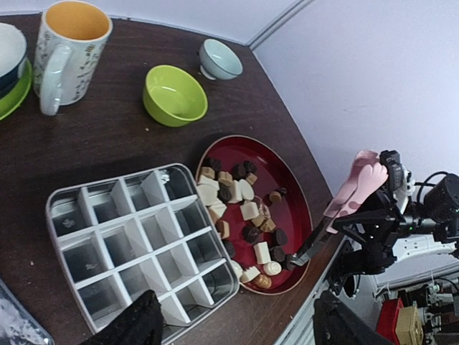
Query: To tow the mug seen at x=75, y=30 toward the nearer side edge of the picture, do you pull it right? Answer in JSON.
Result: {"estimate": "no"}
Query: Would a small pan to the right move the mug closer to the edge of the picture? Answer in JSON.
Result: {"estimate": "yes"}
